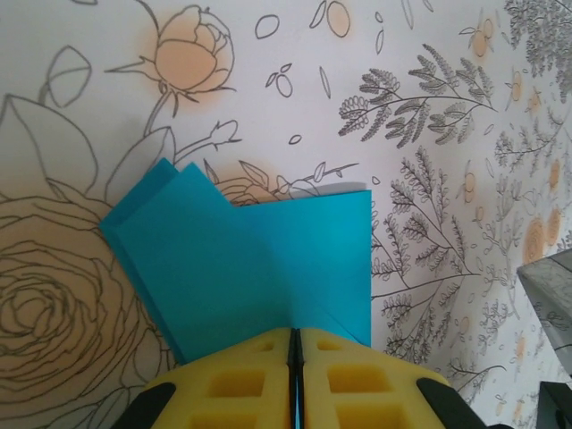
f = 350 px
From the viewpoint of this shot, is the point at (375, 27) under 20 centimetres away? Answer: yes
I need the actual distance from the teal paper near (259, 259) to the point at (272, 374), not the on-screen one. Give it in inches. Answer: 1.1 inches
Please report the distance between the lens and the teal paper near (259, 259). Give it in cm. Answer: 8.5 centimetres
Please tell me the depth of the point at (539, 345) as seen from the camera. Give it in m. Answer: 0.254 metres
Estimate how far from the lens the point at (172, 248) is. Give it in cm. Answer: 7.2 centimetres
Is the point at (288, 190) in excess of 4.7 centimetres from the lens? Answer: yes
